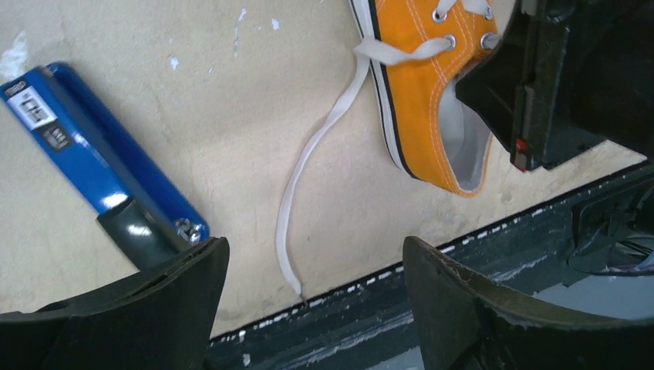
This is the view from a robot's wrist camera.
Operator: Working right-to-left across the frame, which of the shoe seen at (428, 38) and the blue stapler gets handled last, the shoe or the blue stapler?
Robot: the blue stapler
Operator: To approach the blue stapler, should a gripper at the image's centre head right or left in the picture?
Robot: left
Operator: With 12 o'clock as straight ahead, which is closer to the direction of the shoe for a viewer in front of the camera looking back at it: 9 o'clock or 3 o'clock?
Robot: 9 o'clock
